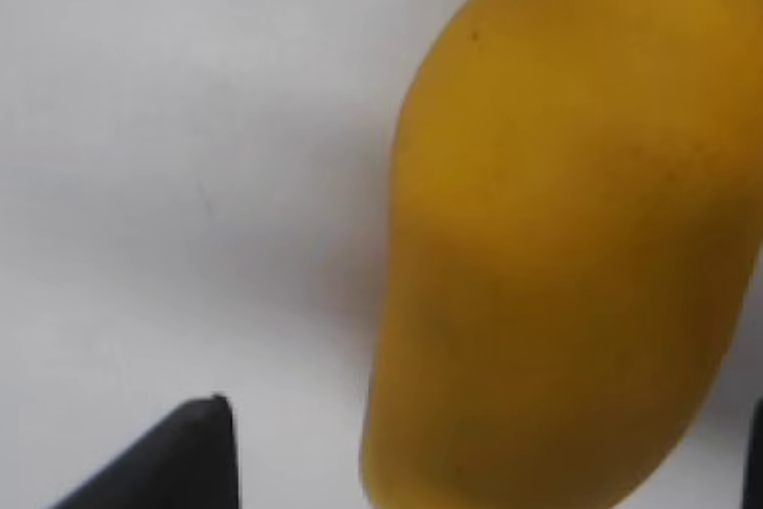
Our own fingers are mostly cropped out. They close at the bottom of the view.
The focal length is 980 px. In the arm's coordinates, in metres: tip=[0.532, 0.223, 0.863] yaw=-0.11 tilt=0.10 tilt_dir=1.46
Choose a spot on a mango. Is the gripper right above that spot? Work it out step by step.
Mango: pixel (593, 133)
Going straight down, the gripper lands at: (485, 368)
Error right in the image ≈ 0.015 m
Error up in the image ≈ 0.038 m
Image right, in the arm's axes = (cos(yaw), sin(yaw)) = (cos(-0.11), sin(-0.11)) = (0.994, -0.110)
Image up, in the arm's axes = (-sin(yaw), cos(yaw)) = (0.110, 0.994)
Move = error right · image right + error up · image up = 0.015 · (0.994, -0.110) + 0.038 · (0.110, 0.994) = (0.019, 0.036) m
Goal = tip + move = (0.532, 0.223) + (0.019, 0.036) = (0.551, 0.259) m
Length of the move = √(0.019² + 0.036²) = 0.041 m
Lined up (within 0.02 m)? 0.041 ≥ 0.02, so no
